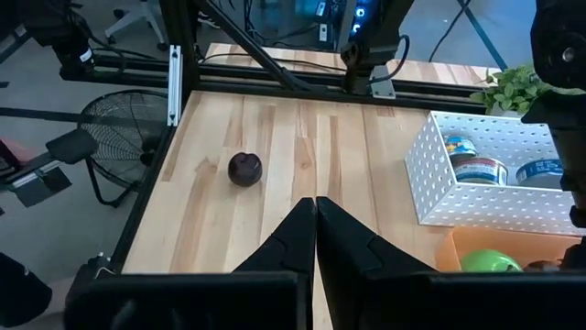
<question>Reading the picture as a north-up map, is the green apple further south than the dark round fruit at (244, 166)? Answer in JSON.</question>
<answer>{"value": "yes"}</answer>
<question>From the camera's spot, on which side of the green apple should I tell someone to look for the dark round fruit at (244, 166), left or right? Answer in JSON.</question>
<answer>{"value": "left"}</answer>
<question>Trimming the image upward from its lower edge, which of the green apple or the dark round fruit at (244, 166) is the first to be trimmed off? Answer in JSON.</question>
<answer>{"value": "the green apple"}</answer>
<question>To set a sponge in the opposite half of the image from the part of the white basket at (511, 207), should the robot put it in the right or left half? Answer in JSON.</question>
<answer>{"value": "left"}</answer>
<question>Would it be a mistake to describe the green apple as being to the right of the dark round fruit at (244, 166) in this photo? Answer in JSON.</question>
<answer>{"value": "no"}</answer>
